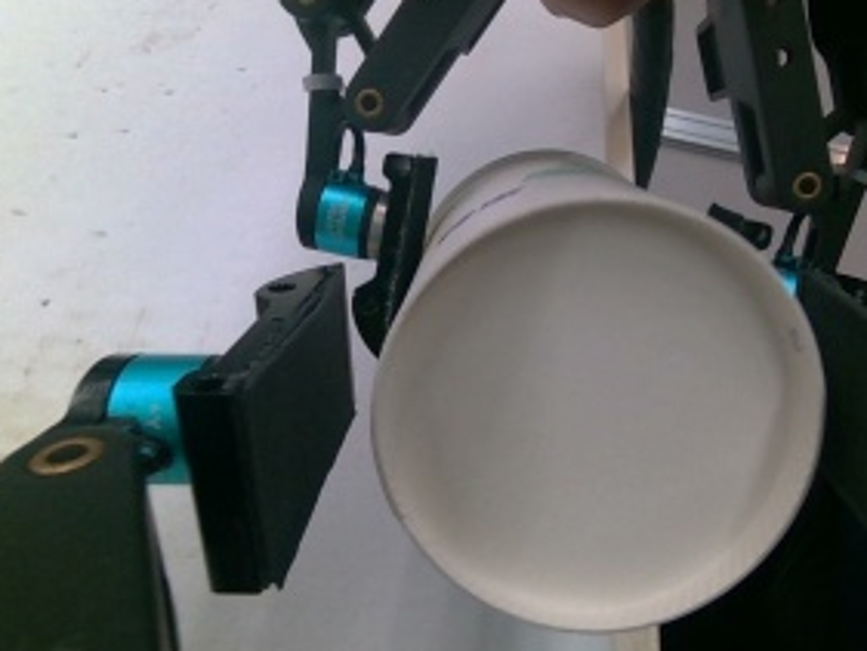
Operator: How far is the paper cup at 597,393 from where the picture was taken?
Robot: 7.6 centimetres
Operator: How broad is the paper cup at 597,393?
Robot: 5.1 centimetres
